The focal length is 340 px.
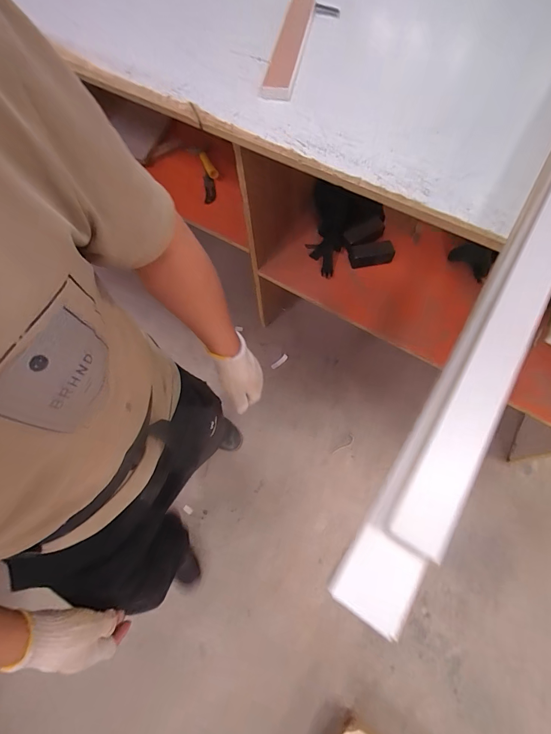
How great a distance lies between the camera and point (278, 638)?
3.111 feet

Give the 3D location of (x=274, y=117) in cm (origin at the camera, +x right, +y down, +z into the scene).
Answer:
(-0.2, -42.9, 58.1)

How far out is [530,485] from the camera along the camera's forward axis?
103.3 centimetres

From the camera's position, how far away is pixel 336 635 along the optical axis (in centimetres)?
93.8

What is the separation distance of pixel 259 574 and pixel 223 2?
1772 millimetres

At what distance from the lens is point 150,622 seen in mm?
986

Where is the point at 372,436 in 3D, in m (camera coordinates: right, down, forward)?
(0.330, 0.235, 1.151)

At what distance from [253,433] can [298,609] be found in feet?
1.74

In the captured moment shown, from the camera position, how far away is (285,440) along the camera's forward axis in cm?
117.7

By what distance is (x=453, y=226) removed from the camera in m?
0.48

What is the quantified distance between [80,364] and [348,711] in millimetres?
1146

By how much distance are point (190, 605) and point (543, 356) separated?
3.882 feet

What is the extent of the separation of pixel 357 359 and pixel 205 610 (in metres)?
0.93

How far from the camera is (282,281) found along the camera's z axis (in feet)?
3.36

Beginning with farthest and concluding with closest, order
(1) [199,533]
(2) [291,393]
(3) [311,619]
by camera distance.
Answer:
1. (2) [291,393]
2. (1) [199,533]
3. (3) [311,619]

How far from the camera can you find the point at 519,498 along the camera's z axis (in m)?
1.03

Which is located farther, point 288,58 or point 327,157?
point 288,58

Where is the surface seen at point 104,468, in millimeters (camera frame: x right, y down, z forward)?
(-157, 93, 311)

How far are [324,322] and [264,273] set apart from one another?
1.119ft

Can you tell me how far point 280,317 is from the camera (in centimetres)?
129.7

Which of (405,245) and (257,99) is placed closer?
(257,99)

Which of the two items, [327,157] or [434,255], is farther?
[434,255]

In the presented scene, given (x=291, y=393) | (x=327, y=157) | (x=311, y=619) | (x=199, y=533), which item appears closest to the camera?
(x=327, y=157)
